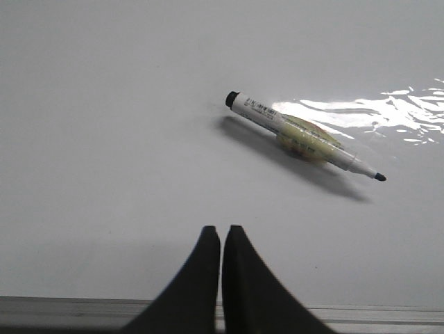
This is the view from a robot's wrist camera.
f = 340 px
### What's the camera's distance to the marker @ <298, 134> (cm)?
25.4 cm

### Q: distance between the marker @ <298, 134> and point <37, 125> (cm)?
21.2 cm

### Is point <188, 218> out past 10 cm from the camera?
yes

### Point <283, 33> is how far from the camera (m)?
0.321 m

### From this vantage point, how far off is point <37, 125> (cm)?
28.5 cm

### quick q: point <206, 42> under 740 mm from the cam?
yes

